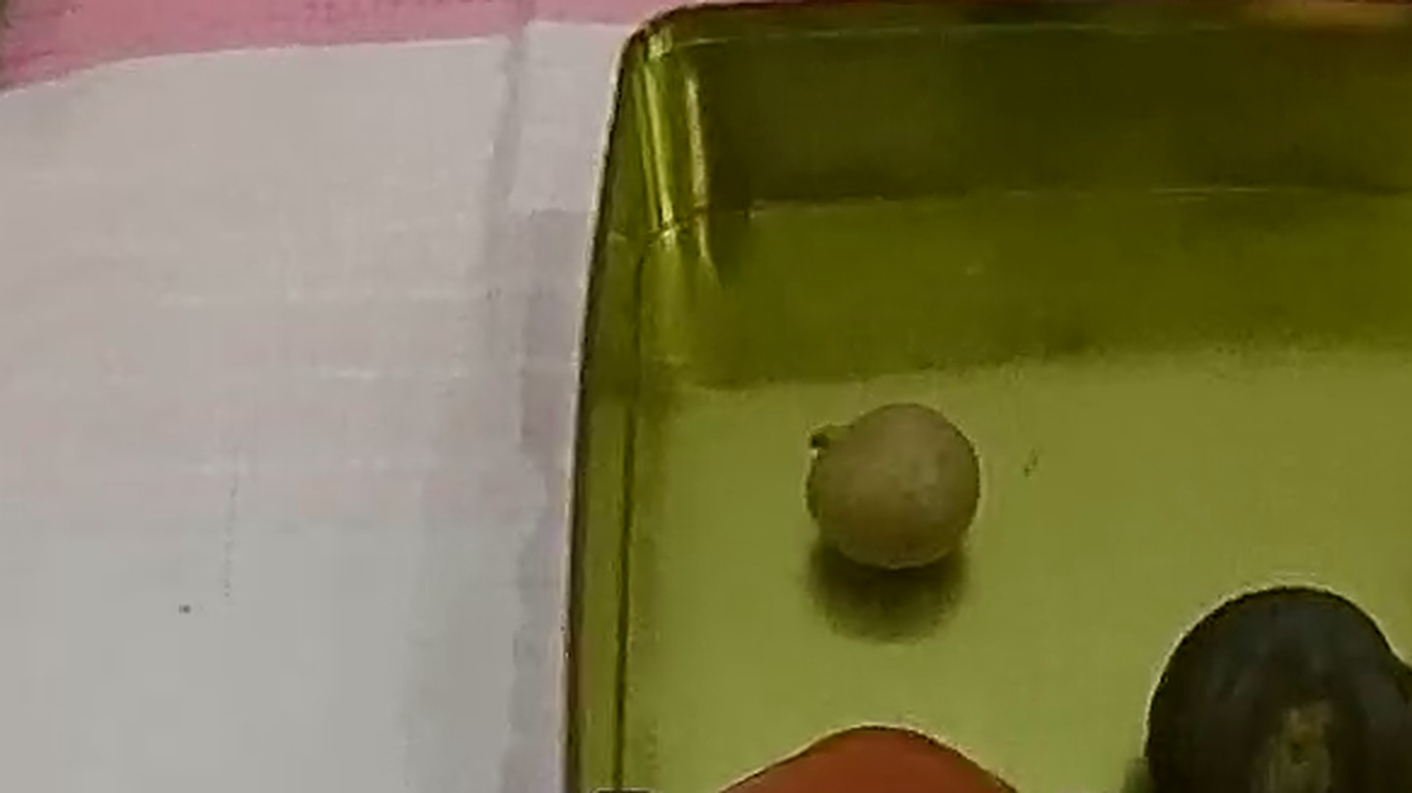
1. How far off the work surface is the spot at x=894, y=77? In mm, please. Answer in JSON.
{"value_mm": 32}
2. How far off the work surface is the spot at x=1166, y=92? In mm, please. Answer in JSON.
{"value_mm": 26}
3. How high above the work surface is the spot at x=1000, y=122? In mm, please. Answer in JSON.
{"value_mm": 20}
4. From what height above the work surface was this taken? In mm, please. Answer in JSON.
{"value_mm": 195}
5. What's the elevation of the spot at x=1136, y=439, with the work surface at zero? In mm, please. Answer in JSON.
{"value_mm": 0}
